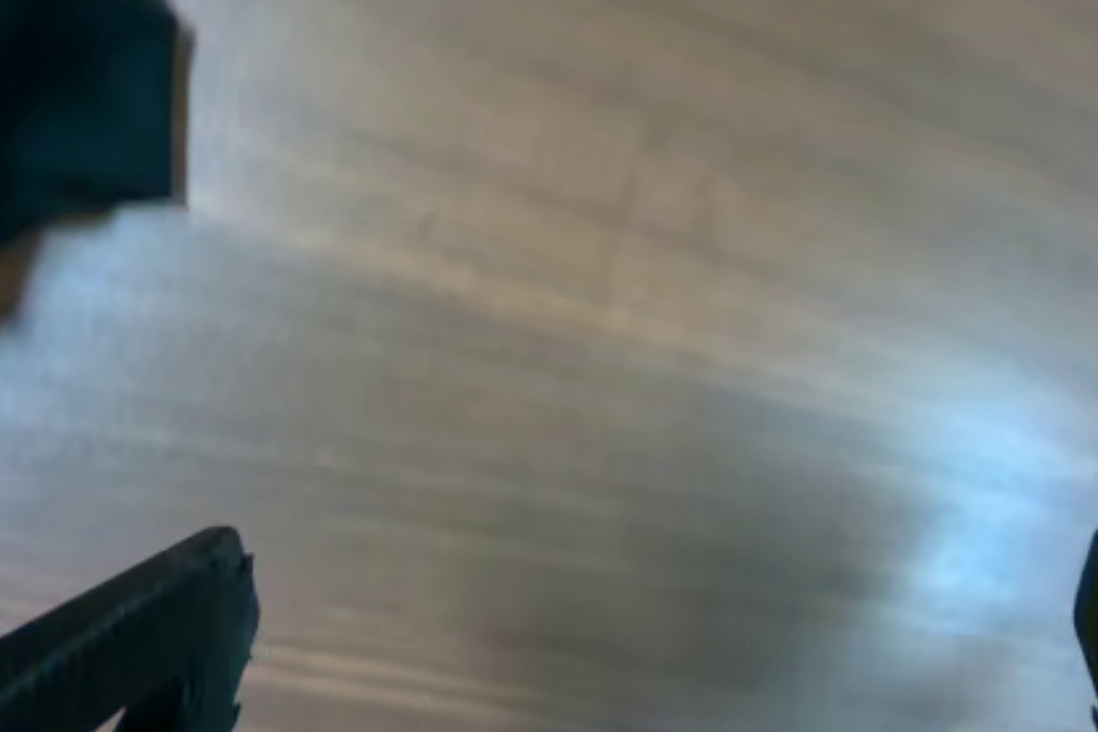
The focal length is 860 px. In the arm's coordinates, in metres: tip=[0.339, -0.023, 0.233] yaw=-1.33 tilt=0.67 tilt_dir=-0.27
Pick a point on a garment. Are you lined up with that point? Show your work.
Garment: pixel (1, 30)
Where the gripper would land if lowered vertically: (432, 426)
Gap right in the picture ≈ -0.129 m
Gap up in the picture ≈ 0.115 m
Picture right, in the arm's axes = (cos(yaw), sin(yaw)) = (cos(-1.33), sin(-1.33)) = (0.238, -0.971)
Picture up, in the arm's axes = (-sin(yaw), cos(yaw)) = (0.971, 0.238)
Move = gap right · picture right + gap up · picture up = -0.129 · (0.238, -0.971) + 0.115 · (0.971, 0.238) = (0.081, 0.153) m
New position = tip + move = (0.339, -0.023) + (0.081, 0.153) = (0.420, 0.130) m
Distance to move = √(0.081² + 0.153²) = 0.173 m
Lined up (within 0.02 m)? 0.173 ≥ 0.02, so no
